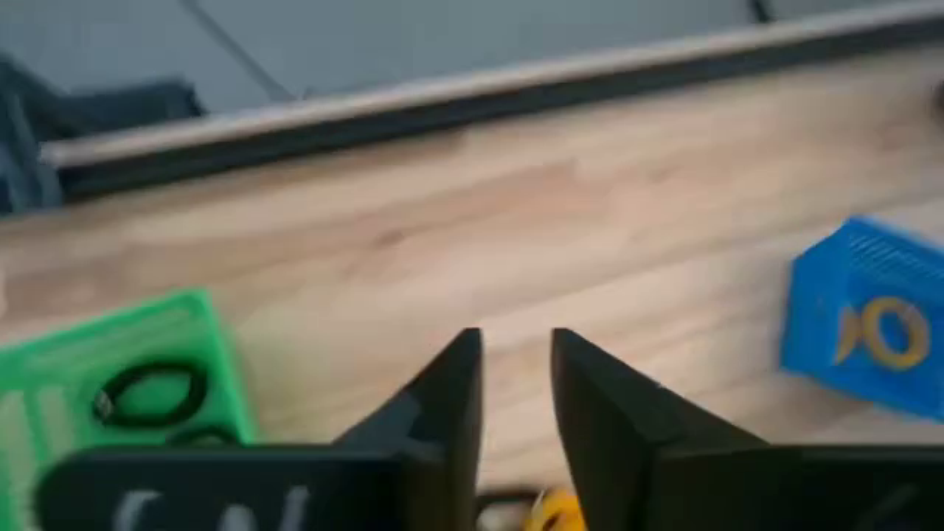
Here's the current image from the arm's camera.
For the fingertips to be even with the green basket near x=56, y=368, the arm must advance 12 centimetres.
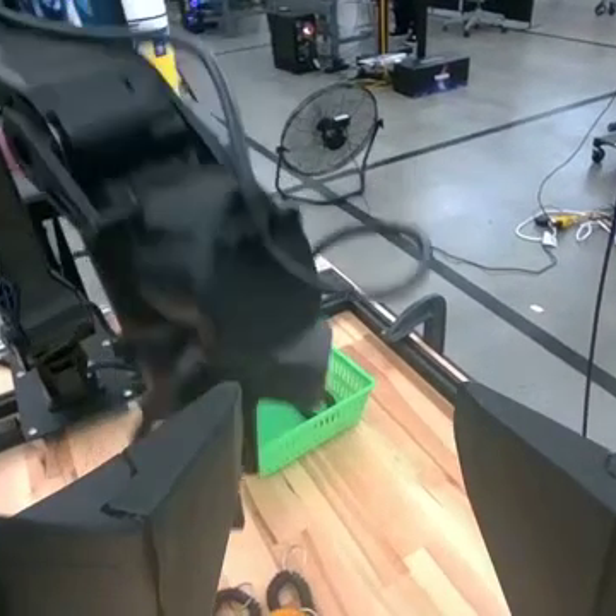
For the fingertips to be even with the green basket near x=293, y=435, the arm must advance 37 centimetres.
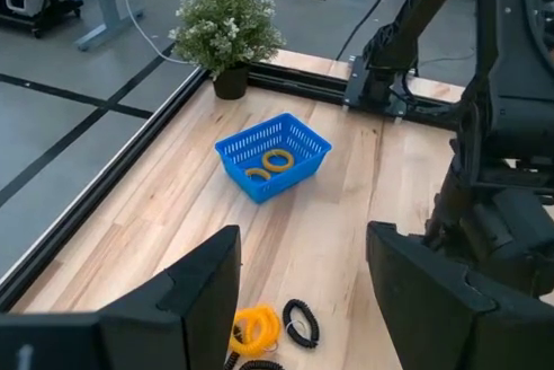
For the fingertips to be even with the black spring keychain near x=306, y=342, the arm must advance 23 centimetres.
